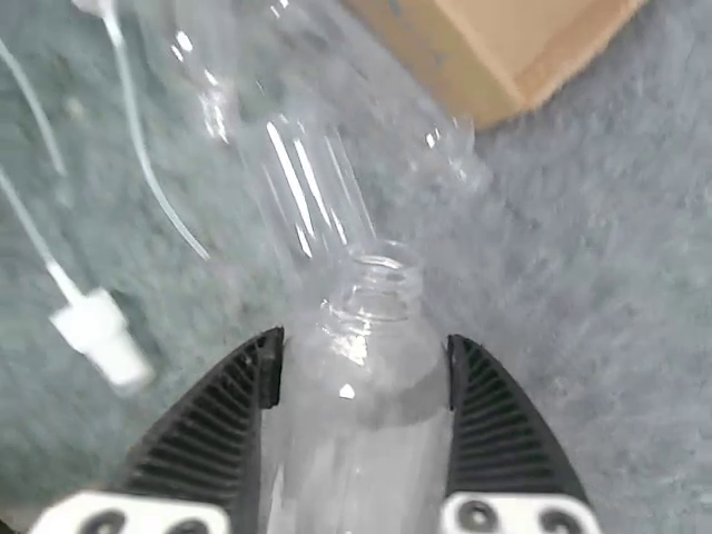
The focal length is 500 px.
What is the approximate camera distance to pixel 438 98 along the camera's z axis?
0.234 metres

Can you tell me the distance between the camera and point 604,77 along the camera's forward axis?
25.6cm

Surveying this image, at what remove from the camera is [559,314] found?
259 mm

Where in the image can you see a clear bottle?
(373, 284)

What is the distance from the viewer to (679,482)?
278mm

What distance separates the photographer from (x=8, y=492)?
21.5 cm

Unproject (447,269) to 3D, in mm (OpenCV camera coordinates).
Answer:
(40, 1, 246)

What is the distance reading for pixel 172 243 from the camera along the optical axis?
221mm

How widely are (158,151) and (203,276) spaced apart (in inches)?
2.24

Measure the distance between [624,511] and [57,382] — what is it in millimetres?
291

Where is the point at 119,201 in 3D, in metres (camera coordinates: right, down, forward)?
(-0.106, -0.028, 0.216)

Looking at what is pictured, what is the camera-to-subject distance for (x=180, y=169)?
220 mm

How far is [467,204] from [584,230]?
0.065 metres

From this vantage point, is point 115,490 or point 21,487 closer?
point 115,490

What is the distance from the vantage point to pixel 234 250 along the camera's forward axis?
22.6 centimetres

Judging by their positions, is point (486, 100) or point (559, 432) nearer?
point (486, 100)

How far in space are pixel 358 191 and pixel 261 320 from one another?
2.95 inches

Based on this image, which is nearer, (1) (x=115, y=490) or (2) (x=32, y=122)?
(1) (x=115, y=490)
